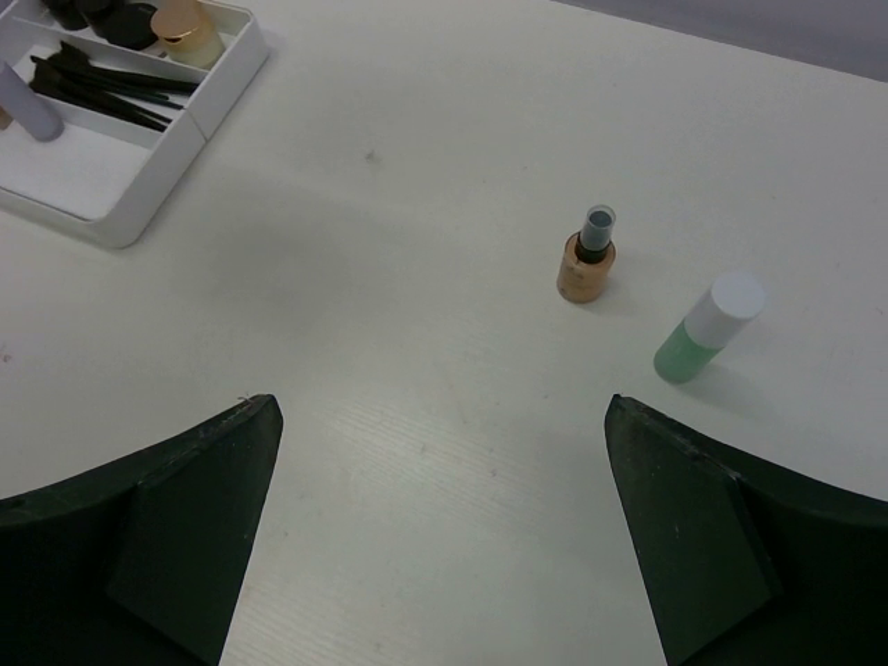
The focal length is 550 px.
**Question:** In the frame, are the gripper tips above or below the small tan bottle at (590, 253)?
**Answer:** In the frame, the gripper tips are below the small tan bottle at (590, 253).

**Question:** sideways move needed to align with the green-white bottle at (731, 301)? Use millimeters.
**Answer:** About 161 mm right.

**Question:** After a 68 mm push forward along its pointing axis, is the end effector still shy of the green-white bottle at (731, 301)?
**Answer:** Yes.

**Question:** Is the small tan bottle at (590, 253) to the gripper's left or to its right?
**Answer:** Right.

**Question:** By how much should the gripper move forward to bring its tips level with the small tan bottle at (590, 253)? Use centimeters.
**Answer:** 20.6 cm from the fingertips.

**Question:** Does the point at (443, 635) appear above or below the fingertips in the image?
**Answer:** The point at (443, 635) appears below the fingertips in the image.

